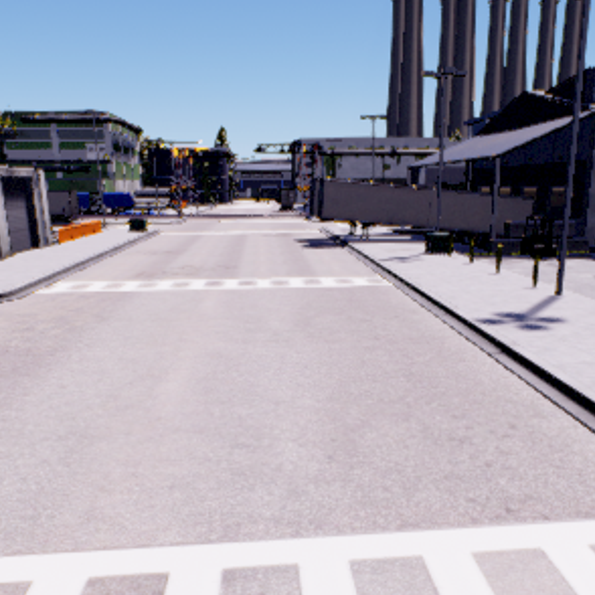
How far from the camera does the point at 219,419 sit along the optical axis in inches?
454

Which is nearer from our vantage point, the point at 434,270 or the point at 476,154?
the point at 434,270

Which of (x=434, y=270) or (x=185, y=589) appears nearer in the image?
(x=185, y=589)

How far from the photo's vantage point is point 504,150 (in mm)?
38403

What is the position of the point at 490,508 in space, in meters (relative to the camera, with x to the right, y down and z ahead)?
(2.51, 2.75, 7.94)

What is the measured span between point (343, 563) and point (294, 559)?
551 millimetres

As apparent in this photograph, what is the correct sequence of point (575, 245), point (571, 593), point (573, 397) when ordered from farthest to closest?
point (575, 245), point (573, 397), point (571, 593)

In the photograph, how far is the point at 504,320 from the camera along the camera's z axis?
60.6 ft

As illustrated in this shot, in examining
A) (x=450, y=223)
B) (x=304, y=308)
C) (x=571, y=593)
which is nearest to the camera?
(x=571, y=593)

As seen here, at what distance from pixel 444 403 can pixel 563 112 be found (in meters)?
36.8

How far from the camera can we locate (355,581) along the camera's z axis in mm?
6469

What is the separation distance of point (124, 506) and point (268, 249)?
36.1m

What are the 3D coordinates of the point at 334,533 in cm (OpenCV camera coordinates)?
(46, 286, 747)

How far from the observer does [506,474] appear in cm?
893

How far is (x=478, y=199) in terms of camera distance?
4695 centimetres

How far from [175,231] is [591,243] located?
124 ft

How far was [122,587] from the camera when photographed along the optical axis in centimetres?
653

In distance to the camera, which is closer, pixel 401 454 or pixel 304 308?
pixel 401 454

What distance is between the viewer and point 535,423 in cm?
1092

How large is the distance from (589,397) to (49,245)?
1568 inches

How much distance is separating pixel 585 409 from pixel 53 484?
9.03 meters

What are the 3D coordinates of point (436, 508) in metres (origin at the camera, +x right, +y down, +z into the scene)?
(1.81, 2.76, 7.99)

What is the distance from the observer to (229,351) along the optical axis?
54.4ft
